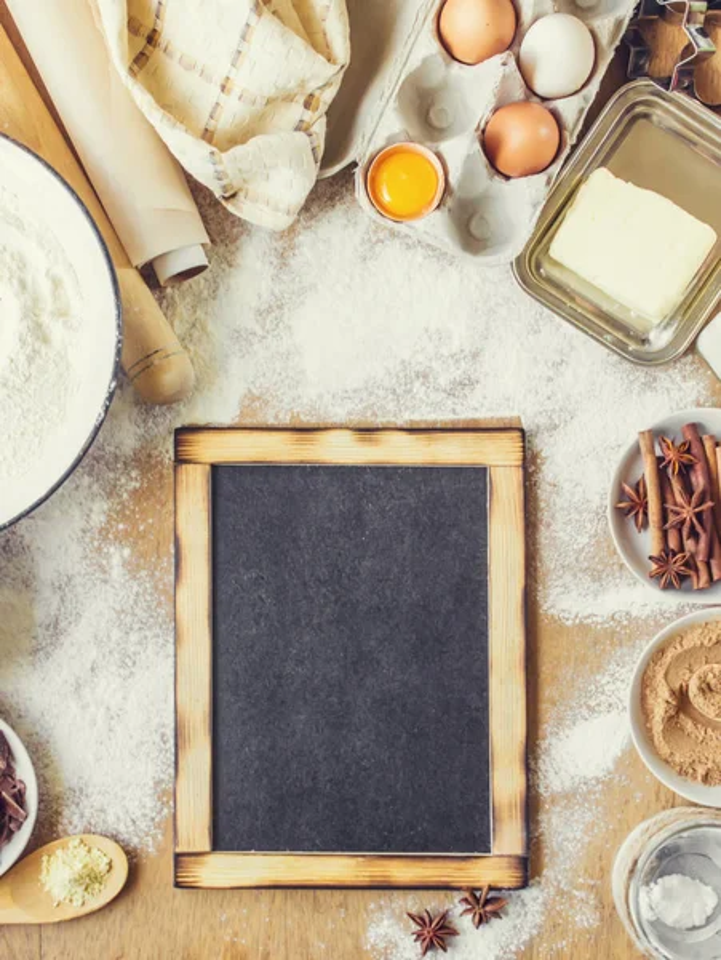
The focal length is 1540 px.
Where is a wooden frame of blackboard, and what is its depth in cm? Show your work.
Pixel: (200, 658)
Opposite edges: (344, 885), (354, 431)
Apparent size = sqrt((354 - 344)^2 + (885 - 431)^2) = 454 px
Real size ≈ 27.7 cm
Depth = focal length * real size / apparent size = 1540 * 27.7 / 454 = 94.0 cm
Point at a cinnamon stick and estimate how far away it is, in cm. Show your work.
Pixel: (653, 492)
Opposite edges: (646, 431), (657, 556)
Apparent size = sqrt((657 - 646)^2 + (556 - 431)^2) = 125 px
Real size ≈ 7.5 cm
Depth = focal length * real size / apparent size = 1540 * 7.5 / 125 = 92.4 cm
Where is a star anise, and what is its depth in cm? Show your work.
Pixel: (635, 503)
Opposite edges: (638, 532), (641, 477)
Apparent size = sqrt((641 - 638)^2 + (532 - 477)^2) = 55 px
Real size ≈ 3.3 cm
Depth = focal length * real size / apparent size = 1540 * 3.3 / 55 = 92.4 cm
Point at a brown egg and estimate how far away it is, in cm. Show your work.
Pixel: (521, 140)
Opposite edges: (486, 156), (557, 124)
Apparent size = sqrt((557 - 486)^2 + (156 - 124)^2) = 78 px
Real size ≈ 4.4 cm
Depth = focal length * real size / apparent size = 1540 * 4.4 / 78 = 86.9 cm
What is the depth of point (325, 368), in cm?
94.9
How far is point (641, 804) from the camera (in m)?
0.95
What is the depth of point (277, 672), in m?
0.94
